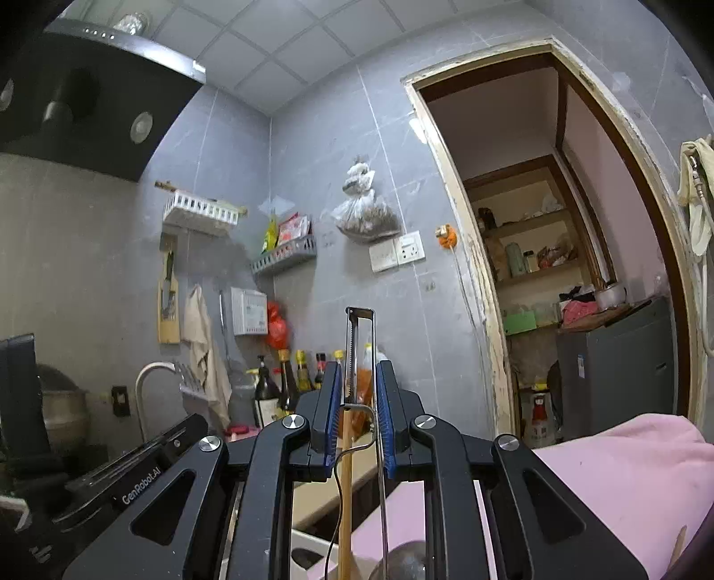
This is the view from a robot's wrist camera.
**How far is the surface at <459, 162> from where the picture was taken?**
~1871 millimeters

**Is the surface at <209, 355> farther from the camera than the surface at <341, 270>? Write 1 for yes and 0 for no.**
0

**Can you measure the surface at <418, 424> to the surface at <483, 407>?**
~702 millimeters

**How far away does the surface at <418, 424> sit from the point where this was shot?**
~79 millimeters

**Judge whether the surface at <147, 207> lies more than 2000 millimeters away from the camera. Write 1 for yes and 0 for no.**
0

**Does the surface at <317, 89> appear deeper in the image than the surface at <483, 407>? Write 1 for yes and 0 for no.**
1

